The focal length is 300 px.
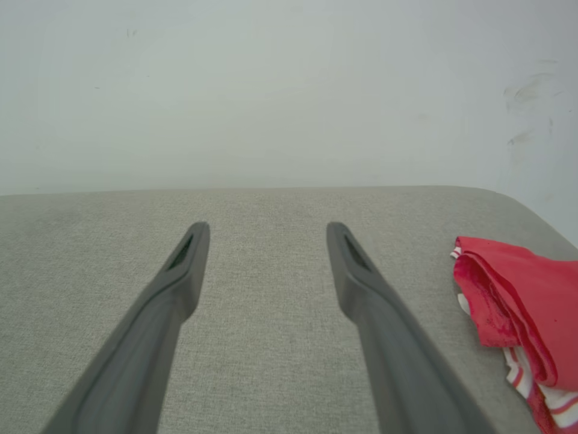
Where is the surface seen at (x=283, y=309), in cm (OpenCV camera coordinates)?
(-0.5, 8.6, 27.7)

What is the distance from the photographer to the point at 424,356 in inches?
2.48

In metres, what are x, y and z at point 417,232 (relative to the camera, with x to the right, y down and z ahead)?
(0.158, 0.019, 0.378)

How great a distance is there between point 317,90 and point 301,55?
0.07 meters

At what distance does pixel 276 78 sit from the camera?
1.846 feet

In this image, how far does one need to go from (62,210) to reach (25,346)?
28.1cm

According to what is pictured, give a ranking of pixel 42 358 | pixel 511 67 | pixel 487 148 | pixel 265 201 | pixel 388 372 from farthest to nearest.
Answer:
1. pixel 487 148
2. pixel 511 67
3. pixel 265 201
4. pixel 42 358
5. pixel 388 372

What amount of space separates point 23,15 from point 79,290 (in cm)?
59.3

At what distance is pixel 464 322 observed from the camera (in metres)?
0.27

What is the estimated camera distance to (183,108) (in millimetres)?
594

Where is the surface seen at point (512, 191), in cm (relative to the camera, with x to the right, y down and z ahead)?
(49.4, -5.6, 68.3)

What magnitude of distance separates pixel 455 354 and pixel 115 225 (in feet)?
1.39

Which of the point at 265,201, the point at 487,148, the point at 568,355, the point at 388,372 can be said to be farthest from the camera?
the point at 487,148

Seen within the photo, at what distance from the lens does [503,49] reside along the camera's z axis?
536 millimetres

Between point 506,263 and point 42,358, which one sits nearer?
point 42,358

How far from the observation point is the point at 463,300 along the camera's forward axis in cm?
28.5

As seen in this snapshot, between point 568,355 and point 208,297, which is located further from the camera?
point 208,297

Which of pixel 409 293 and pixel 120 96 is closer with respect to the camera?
pixel 409 293

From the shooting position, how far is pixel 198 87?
0.57m

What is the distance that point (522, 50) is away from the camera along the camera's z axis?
53.6 centimetres

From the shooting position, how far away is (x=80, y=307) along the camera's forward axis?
27.5 cm

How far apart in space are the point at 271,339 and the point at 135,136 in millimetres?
574

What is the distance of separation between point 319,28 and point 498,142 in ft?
1.40
